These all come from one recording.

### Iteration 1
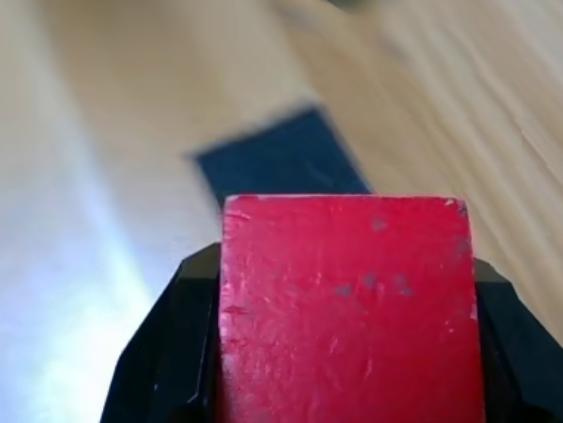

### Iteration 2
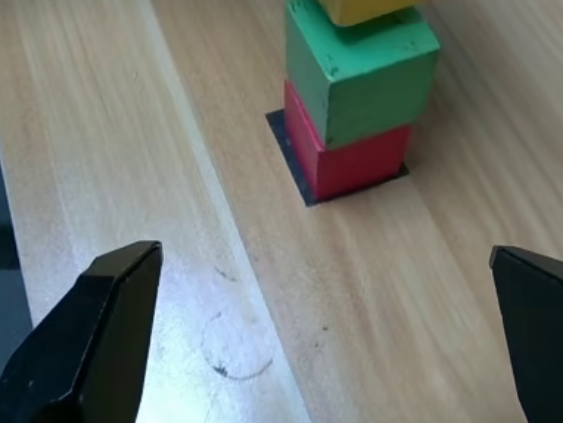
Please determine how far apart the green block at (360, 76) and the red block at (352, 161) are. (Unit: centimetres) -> 5.0 centimetres
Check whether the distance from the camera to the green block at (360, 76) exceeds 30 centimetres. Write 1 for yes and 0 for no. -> 0
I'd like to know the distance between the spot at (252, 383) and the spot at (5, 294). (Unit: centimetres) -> 94.4 centimetres
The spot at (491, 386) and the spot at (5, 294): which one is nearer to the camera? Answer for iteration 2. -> the spot at (491, 386)
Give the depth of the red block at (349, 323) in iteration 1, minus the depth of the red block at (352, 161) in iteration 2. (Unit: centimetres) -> -14.0 centimetres
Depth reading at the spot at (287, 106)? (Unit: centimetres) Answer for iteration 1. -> 20.3 centimetres
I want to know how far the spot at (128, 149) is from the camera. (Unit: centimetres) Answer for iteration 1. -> 19.9 centimetres
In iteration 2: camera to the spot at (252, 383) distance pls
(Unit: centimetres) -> 21.8 centimetres
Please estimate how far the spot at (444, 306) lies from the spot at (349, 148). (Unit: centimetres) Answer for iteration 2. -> 7.3 centimetres
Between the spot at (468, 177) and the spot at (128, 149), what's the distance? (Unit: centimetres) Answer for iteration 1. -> 11.4 centimetres
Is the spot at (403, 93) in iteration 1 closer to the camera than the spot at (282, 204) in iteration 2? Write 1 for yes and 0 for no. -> 1
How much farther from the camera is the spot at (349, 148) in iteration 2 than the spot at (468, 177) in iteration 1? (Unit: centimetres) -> 3.7 centimetres
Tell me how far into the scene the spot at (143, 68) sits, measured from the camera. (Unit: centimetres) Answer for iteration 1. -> 21.3 centimetres
